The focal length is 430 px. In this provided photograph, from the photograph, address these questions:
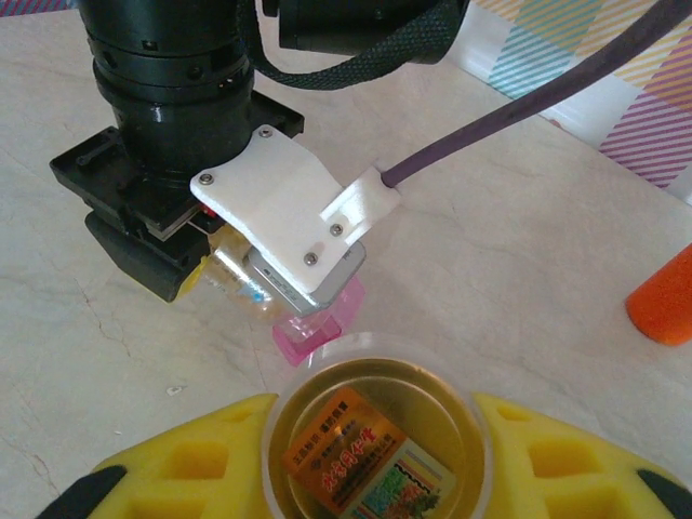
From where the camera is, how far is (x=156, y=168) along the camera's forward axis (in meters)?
0.178

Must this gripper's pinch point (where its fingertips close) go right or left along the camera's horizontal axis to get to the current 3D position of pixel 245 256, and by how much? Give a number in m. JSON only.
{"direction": "left", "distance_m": 0.044}

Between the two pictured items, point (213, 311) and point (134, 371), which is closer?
point (134, 371)

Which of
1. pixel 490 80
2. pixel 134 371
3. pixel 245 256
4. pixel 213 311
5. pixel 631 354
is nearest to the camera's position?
pixel 245 256

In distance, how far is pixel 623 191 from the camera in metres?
0.471

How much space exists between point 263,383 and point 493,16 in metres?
0.548

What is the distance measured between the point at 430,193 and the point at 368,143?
90mm

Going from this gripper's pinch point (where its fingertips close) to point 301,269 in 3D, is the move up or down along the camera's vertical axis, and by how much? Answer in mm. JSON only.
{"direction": "up", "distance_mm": 31}

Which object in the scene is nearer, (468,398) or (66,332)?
(468,398)

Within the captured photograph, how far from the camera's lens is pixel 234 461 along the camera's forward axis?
0.065 meters

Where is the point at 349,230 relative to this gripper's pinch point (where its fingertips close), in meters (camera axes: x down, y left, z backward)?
(-0.048, -0.002, -0.094)

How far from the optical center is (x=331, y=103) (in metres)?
0.485

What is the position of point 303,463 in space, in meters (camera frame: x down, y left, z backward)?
(0.032, 0.006, -0.066)

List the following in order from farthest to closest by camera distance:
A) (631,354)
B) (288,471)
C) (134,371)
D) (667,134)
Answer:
(667,134) → (631,354) → (134,371) → (288,471)

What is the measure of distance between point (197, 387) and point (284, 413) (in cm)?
20.7

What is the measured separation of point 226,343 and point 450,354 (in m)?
0.154

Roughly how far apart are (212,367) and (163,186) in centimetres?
12.8

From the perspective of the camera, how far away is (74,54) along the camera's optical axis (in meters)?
0.461

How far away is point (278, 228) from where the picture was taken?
17.6 cm

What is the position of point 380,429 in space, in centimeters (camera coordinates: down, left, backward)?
(2.7, -0.6, -6.7)

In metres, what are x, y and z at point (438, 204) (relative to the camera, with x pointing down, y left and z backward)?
(-0.053, -0.092, -0.402)

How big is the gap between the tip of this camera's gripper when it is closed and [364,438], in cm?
2.7

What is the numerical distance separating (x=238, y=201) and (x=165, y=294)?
0.236 ft

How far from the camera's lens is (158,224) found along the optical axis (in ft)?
0.562

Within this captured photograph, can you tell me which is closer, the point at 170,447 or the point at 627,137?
the point at 170,447

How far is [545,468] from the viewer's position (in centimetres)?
6.2

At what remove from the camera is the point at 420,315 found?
31.6cm
